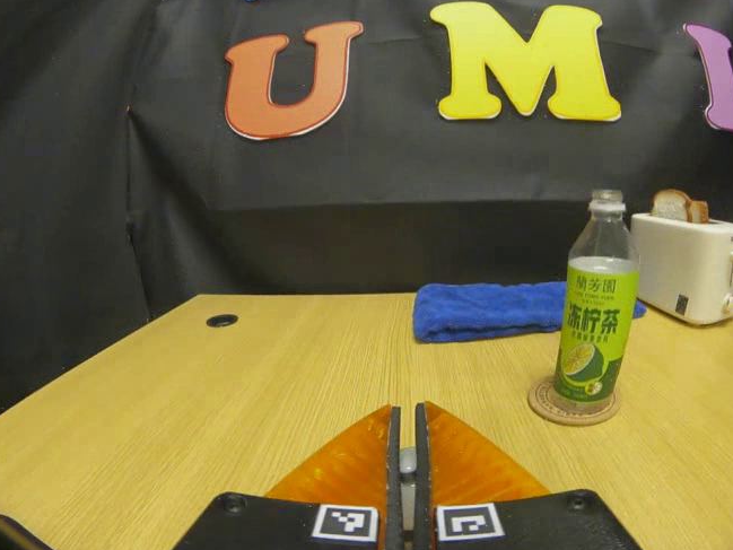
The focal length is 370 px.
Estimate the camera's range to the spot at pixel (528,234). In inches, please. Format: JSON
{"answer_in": 21.4}

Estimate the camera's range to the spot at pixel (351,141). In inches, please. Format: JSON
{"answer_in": 23.2}

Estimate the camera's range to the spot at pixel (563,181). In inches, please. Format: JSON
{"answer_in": 19.9}

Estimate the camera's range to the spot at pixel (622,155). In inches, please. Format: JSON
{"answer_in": 18.4}

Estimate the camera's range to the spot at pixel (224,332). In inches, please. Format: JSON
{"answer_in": 19.5}

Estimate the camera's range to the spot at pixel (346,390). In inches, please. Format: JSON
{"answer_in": 13.1}

